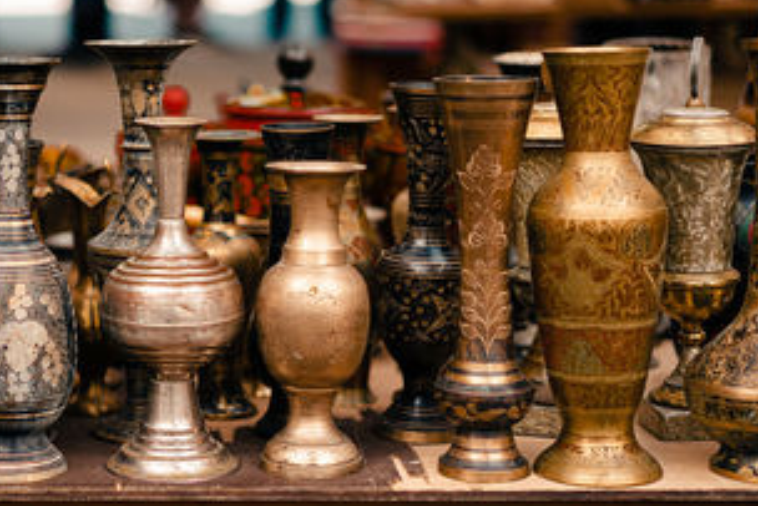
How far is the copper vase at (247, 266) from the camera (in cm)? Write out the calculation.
Edge pixels: (224, 129), (235, 421)
Real size ≈ 18.5 cm
Size in pixels = sqrt((235 - 224)^2 + (421 - 129)^2) = 292 px
Focal length ≈ 2710 px
Distance = focal length * real size / size in pixels = 2710 * 18.5 / 292 = 171.7 cm
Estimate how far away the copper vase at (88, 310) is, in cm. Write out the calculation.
Edge pixels: (78, 175), (104, 415)
Real size ≈ 15.6 cm
Size in pixels = sqrt((104 - 78)^2 + (415 - 175)^2) = 241 px
Distance = focal length * real size / size in pixels = 2710 * 15.6 / 241 = 175.4 cm
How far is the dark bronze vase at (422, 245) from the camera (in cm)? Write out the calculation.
Edge pixels: (419, 81), (417, 443)
Real size ≈ 22.5 cm
Size in pixels = sqrt((419 - 417)^2 + (443 - 81)^2) = 362 px
Distance = focal length * real size / size in pixels = 2710 * 22.5 / 362 = 168.4 cm
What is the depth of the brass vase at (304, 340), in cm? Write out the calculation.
Edge pixels: (312, 161), (312, 480)
Real size ≈ 18.7 cm
Size in pixels = 480 - 161 = 319 px
Distance = focal length * real size / size in pixels = 2710 * 18.7 / 319 = 158.9 cm
